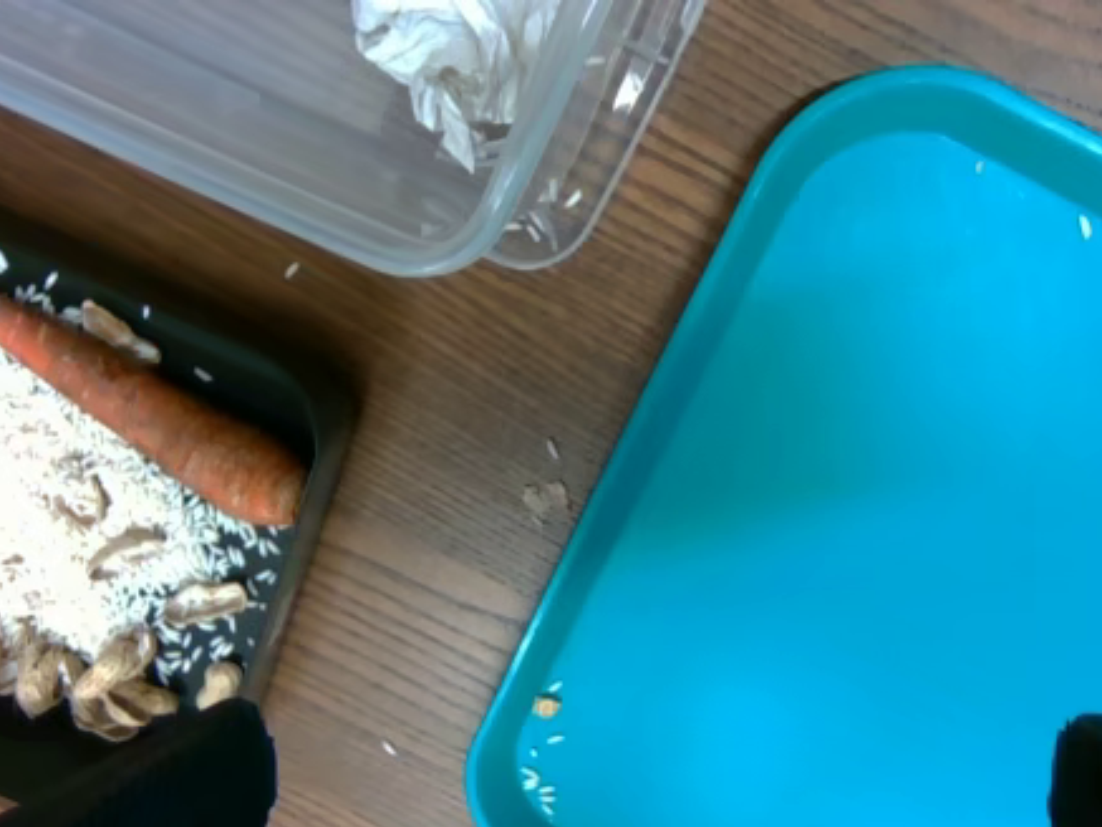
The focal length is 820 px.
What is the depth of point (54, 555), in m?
0.29
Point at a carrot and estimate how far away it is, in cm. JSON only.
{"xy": [134, 417], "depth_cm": 25.4}
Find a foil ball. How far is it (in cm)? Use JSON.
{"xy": [452, 64], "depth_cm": 19.9}
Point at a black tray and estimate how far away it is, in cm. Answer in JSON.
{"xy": [326, 417], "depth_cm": 26.0}
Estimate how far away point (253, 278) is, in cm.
26.5
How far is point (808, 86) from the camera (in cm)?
23.5
